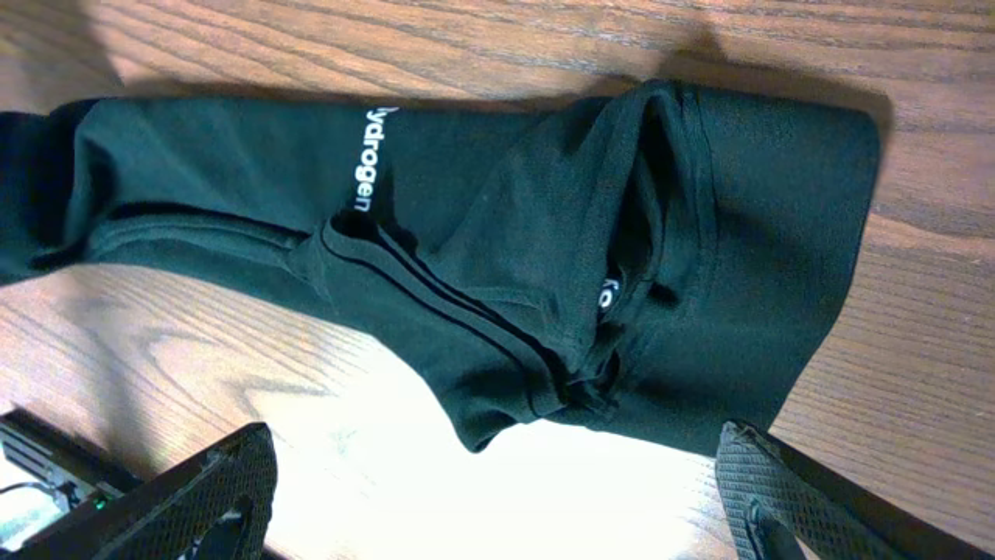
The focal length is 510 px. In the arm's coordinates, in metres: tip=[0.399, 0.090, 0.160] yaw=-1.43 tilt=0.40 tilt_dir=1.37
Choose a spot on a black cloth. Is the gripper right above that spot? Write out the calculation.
Black cloth: pixel (588, 255)
Spot straight below the gripper: (604, 284)
Offset right in the image: about -0.007 m
Offset up in the image: about 0.012 m
Image right, in the arm's axes = (cos(yaw), sin(yaw)) = (cos(-1.43), sin(-1.43)) = (0.140, -0.990)
Image up, in the arm's axes = (-sin(yaw), cos(yaw)) = (0.990, 0.140)
Move = offset right * image right + offset up * image up = -0.007 * (0.140, -0.990) + 0.012 * (0.990, 0.140) = (0.011, 0.009) m
Target = tip + move = (0.399, 0.090) + (0.011, 0.009) = (0.410, 0.099) m
Length of the move = sqrt(0.011^2 + 0.009^2) = 0.014 m
Lined up (within 0.02 m)? 0.014 < 0.02, so yes
